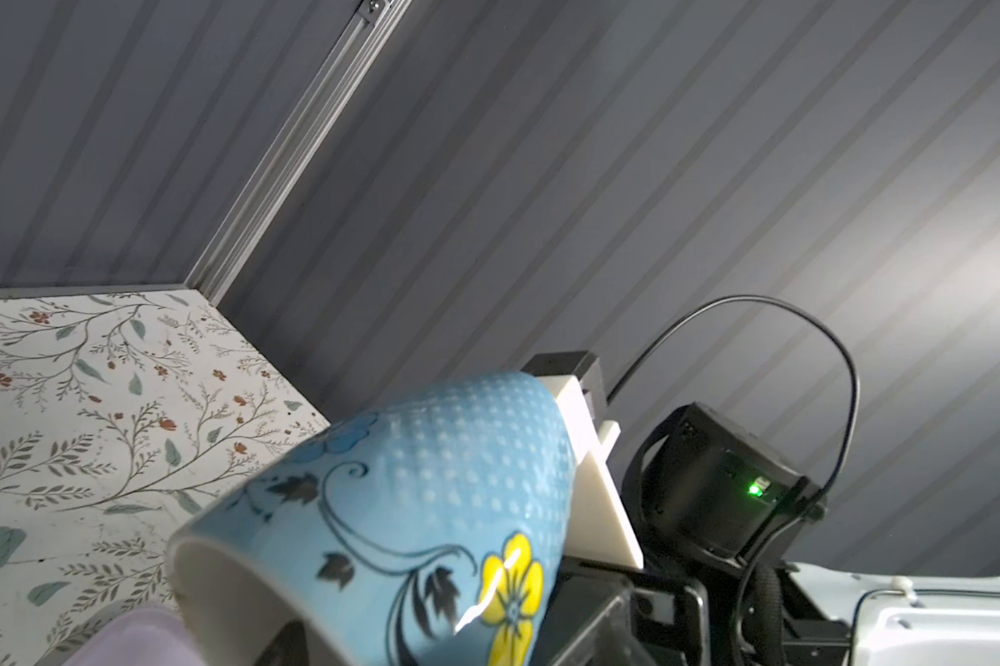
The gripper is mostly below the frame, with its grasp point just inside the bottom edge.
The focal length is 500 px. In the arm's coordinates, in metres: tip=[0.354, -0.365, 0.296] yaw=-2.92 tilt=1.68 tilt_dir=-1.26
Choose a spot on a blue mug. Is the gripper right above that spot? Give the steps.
Blue mug: pixel (397, 534)
Going straight down, the gripper lands at: (445, 651)
Offset right in the picture: about -0.019 m
Offset up in the picture: about 0.007 m
Picture right, in the arm's axes = (cos(yaw), sin(yaw)) = (cos(-2.92), sin(-2.92)) = (-0.976, -0.220)
Picture up, in the arm's axes = (-sin(yaw), cos(yaw)) = (0.220, -0.976)
Move = offset right * picture right + offset up * picture up = -0.019 * (-0.976, -0.220) + 0.007 * (0.220, -0.976) = (0.020, -0.003) m
Target = tip + move = (0.354, -0.365) + (0.020, -0.003) = (0.374, -0.368) m
Length of the move = sqrt(0.020^2 + (-0.003)^2) = 0.02022 m
Lined up (within 0.02 m)? 0.02022 >= 0.02, so no
